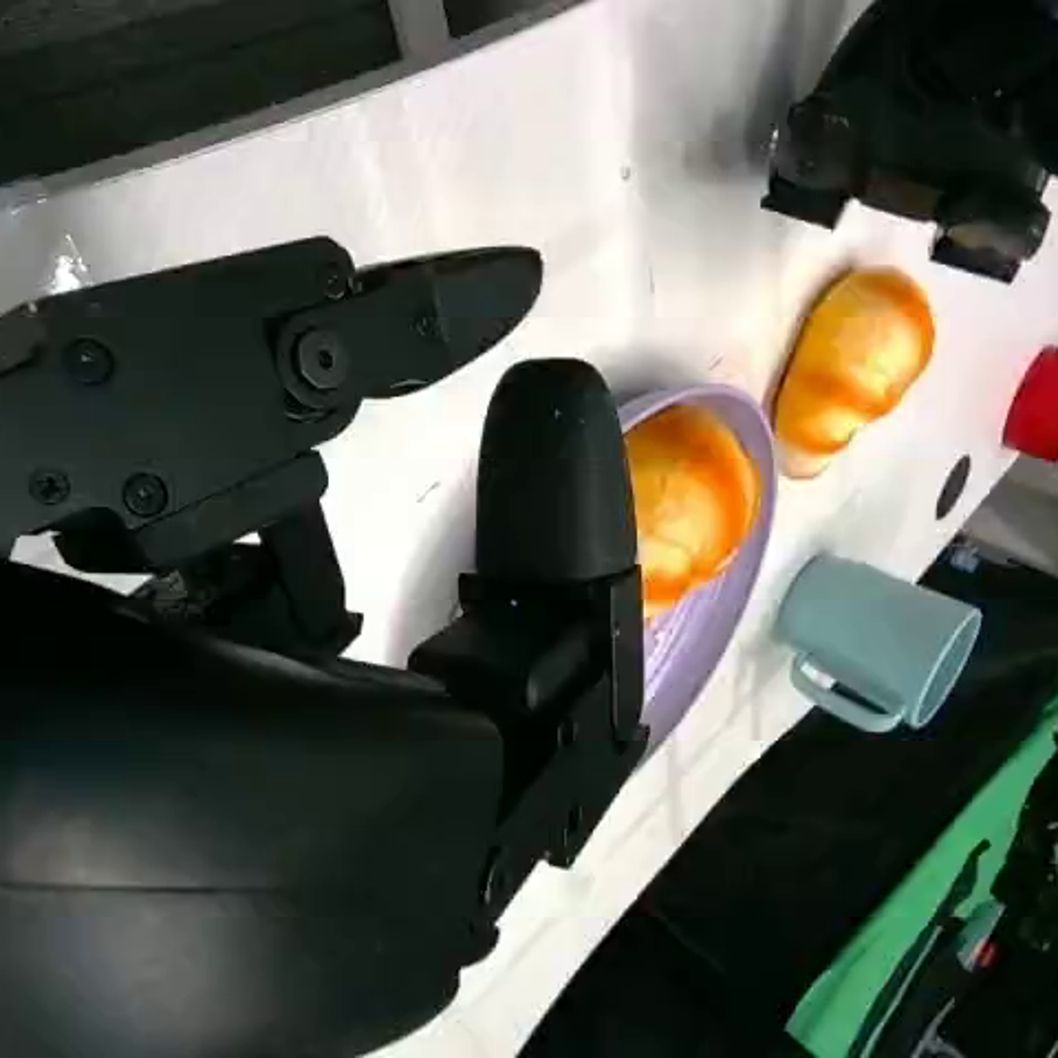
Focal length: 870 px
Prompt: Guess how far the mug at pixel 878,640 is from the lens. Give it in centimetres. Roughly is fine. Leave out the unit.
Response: 49

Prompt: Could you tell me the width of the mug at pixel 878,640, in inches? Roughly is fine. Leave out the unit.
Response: 4

